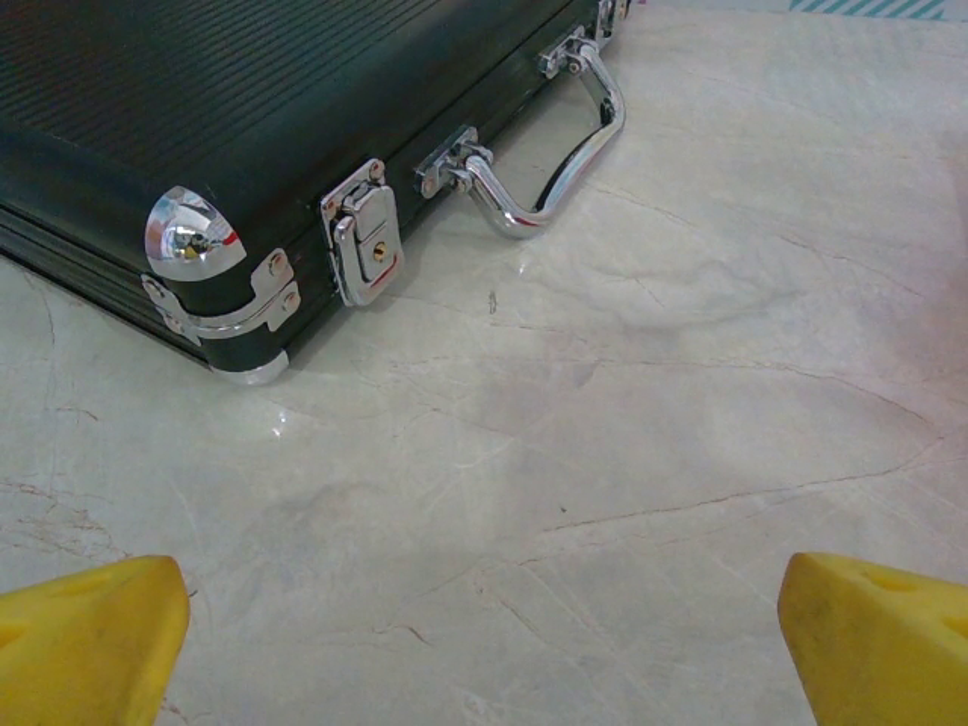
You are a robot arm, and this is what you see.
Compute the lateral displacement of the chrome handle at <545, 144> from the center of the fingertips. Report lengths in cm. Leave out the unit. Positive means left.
-3.0
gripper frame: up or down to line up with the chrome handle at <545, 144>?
up
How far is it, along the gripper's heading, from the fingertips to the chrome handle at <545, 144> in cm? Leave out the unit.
20.5
